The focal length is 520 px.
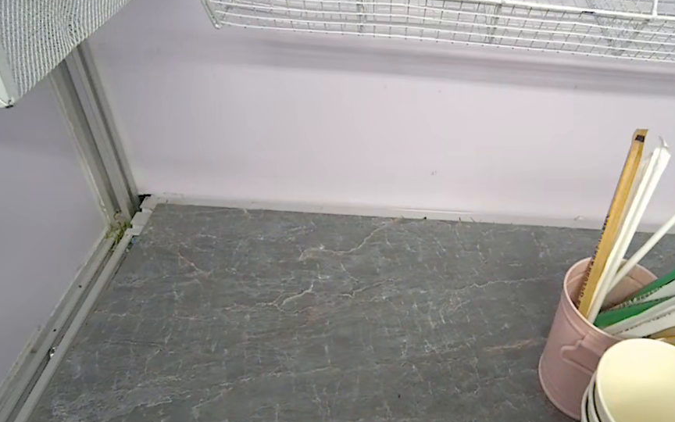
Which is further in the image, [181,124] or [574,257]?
[181,124]

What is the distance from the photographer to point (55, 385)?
1.723 feet

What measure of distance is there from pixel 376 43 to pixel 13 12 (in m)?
0.355

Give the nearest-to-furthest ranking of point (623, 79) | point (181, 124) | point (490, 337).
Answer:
point (490, 337) → point (623, 79) → point (181, 124)

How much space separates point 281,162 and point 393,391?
321 millimetres

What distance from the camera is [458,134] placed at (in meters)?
0.638

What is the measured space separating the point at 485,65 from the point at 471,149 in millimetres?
103

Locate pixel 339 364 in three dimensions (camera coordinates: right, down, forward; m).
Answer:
(0.007, 0.141, 0.519)

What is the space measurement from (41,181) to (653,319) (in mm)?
609

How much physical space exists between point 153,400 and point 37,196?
25.0cm

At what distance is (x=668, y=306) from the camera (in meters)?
0.356

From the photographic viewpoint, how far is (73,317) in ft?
1.958

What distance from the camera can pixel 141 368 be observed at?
1.745ft

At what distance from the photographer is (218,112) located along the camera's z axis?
670mm

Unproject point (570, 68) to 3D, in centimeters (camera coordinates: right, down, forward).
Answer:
(27.0, -15.3, 57.2)

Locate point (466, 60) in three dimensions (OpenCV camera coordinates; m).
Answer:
(0.150, -0.159, 0.588)

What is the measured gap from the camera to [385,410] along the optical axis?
47.8 cm

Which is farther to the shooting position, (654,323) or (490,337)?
(490,337)

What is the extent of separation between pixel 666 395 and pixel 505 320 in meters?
0.217

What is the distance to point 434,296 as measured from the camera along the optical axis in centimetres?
57.4

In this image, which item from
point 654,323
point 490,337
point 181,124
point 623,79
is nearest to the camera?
point 654,323

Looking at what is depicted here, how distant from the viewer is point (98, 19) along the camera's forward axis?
40.1cm
